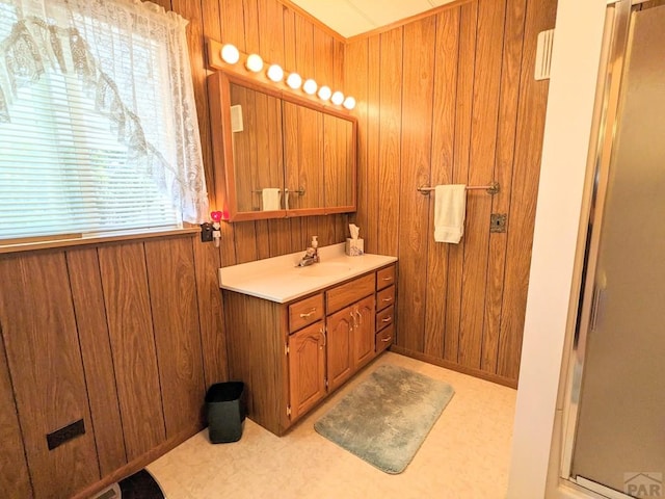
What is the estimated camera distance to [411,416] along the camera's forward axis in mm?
1984

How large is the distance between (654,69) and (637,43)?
99 millimetres

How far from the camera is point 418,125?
2438 millimetres

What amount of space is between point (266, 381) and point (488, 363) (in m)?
1.61

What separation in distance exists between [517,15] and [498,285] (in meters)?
1.71

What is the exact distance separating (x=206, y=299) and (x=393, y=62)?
2.18 m

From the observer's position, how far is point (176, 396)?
5.78 feet

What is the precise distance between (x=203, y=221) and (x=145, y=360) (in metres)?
0.75

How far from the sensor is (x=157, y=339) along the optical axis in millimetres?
1655

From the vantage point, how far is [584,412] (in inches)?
50.3

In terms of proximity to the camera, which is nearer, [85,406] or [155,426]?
[85,406]

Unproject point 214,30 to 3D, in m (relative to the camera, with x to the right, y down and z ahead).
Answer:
(-0.65, -1.20, 1.77)

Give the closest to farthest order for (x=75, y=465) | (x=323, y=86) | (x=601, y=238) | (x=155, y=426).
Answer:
(x=601, y=238), (x=75, y=465), (x=155, y=426), (x=323, y=86)

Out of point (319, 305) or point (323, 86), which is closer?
point (319, 305)

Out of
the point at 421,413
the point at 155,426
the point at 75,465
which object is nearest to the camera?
the point at 75,465

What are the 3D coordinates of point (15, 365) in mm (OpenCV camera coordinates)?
(-1204, 440, 1228)

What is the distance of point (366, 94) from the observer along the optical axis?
104 inches

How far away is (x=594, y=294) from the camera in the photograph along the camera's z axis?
3.87ft

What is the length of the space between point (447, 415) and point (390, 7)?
2722 millimetres

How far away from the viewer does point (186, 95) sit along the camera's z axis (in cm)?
159

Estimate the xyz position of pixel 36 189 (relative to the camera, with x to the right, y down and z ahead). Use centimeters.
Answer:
(-115, -23, 125)

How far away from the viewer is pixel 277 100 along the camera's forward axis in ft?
6.81

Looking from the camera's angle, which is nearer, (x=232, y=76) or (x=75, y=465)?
(x=75, y=465)
